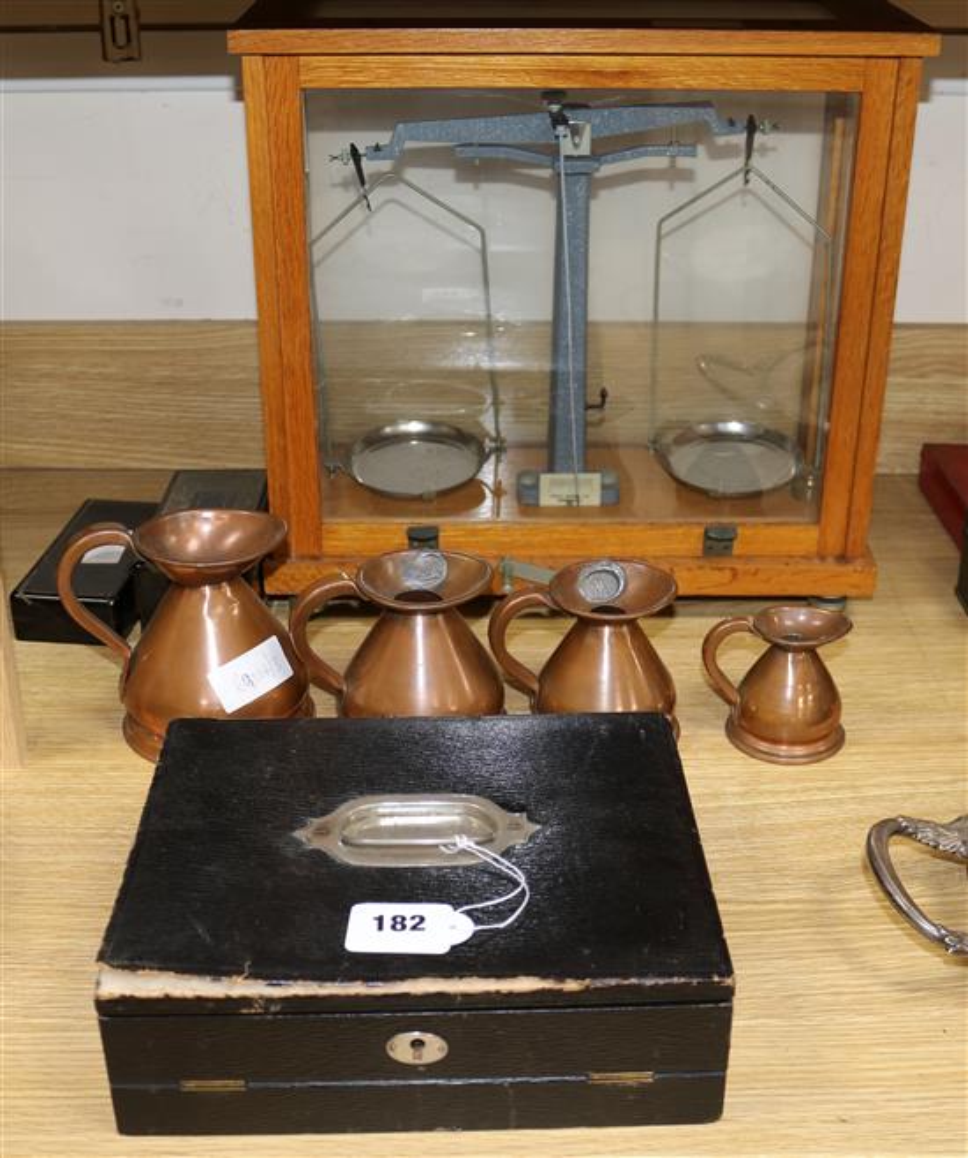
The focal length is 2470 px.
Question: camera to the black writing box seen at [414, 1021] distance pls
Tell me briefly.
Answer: It's about 117 centimetres away.

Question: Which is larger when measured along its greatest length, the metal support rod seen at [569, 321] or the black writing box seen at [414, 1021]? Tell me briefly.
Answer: I'd go with the black writing box.

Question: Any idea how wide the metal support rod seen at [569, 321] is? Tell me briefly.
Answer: Approximately 2 centimetres.

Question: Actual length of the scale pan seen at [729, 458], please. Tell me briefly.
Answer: Estimated 9 centimetres.

